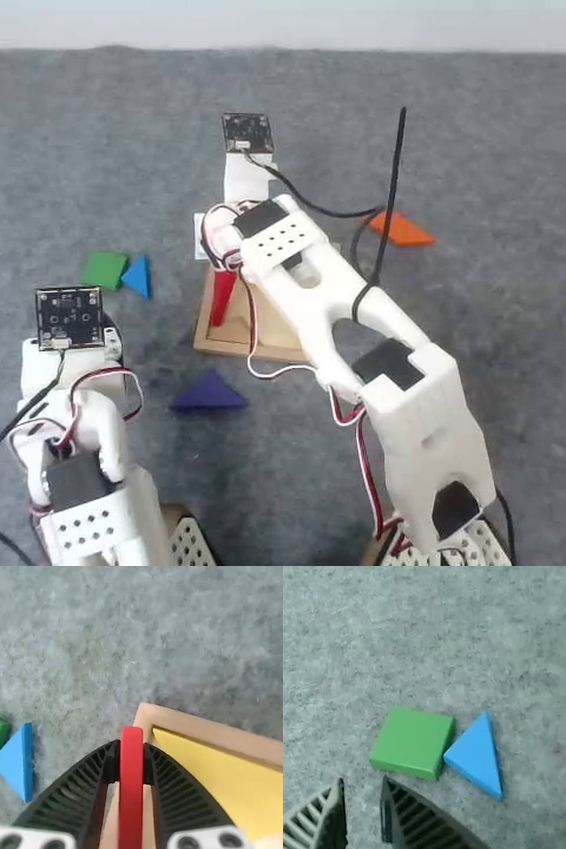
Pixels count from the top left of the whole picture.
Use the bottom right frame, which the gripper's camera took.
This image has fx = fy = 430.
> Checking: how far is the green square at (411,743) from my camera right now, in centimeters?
Roughly 19.3 cm from the viewpoint.
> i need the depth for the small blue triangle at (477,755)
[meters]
That's 0.189 m.
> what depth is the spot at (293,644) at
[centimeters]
24.7 cm.
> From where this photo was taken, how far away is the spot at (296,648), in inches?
About 9.7 in.
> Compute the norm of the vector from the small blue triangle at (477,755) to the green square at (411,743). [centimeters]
They're about 2.9 cm apart.
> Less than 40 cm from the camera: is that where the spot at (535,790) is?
Yes
